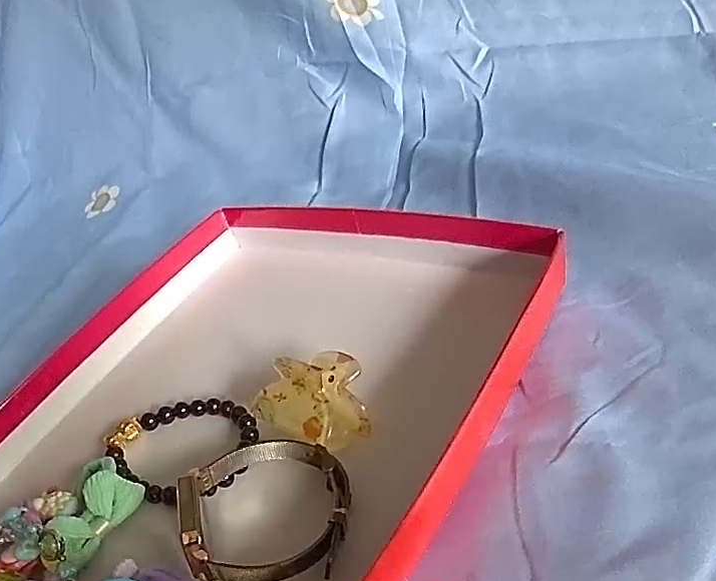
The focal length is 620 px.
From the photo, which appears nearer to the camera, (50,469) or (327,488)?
(327,488)

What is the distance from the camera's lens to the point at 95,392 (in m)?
0.297

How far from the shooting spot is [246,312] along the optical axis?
1.062 ft

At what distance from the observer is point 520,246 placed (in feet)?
0.935

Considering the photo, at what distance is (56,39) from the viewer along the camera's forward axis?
0.629 metres

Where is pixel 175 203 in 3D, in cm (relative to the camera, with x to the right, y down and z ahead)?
(-16.1, -8.2, 54.3)

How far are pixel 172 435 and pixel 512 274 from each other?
173 mm

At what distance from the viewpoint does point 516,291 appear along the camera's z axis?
279 millimetres

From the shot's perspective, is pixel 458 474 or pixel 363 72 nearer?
pixel 458 474

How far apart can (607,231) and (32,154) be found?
2.184 ft

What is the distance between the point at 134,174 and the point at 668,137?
1.628 feet

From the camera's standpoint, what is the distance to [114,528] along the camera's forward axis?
0.212 metres

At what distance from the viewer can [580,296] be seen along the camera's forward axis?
278 millimetres

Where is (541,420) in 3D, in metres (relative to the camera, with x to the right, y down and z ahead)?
(0.068, 0.043, 0.215)

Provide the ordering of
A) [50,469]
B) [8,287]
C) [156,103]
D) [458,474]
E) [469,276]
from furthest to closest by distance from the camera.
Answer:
[156,103]
[8,287]
[469,276]
[50,469]
[458,474]

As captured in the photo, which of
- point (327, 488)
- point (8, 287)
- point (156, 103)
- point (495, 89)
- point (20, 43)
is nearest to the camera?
point (327, 488)

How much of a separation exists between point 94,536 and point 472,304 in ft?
0.625

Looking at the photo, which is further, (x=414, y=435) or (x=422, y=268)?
(x=422, y=268)

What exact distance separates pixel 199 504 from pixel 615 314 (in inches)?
7.57

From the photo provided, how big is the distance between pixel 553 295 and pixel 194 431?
0.166m

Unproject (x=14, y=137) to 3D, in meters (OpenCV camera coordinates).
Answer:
(-0.421, -0.219, 0.693)

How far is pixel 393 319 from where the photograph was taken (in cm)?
28.7

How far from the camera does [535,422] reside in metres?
0.215
